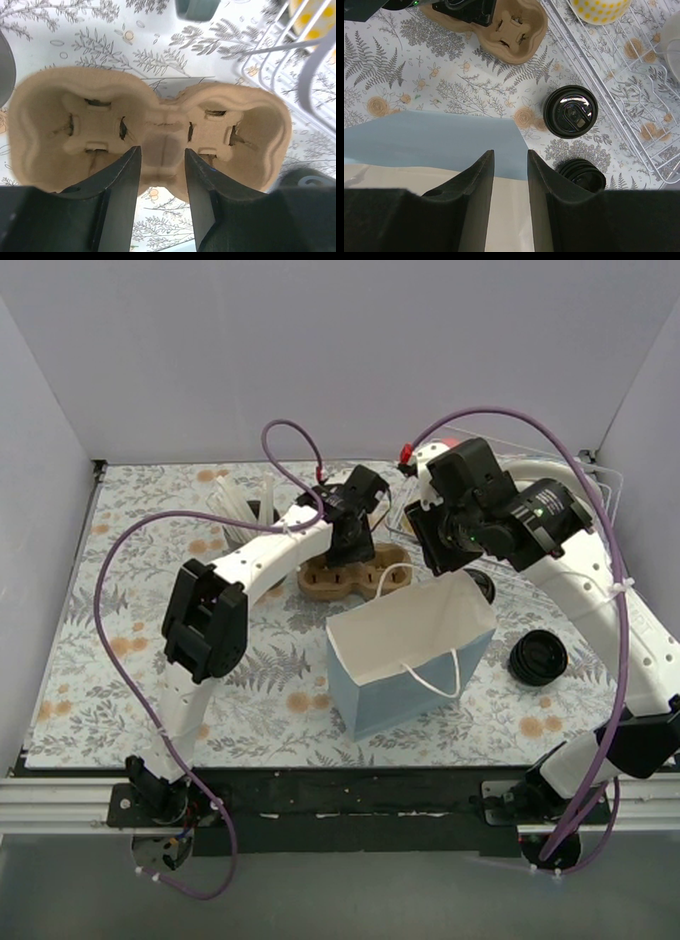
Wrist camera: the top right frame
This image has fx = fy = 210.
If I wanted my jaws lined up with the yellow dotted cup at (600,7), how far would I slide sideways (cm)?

15 cm right

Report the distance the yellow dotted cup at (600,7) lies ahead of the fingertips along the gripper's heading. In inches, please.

12 in

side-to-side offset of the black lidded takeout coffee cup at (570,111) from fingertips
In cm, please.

9 cm right

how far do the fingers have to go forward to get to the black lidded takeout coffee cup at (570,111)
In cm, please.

15 cm

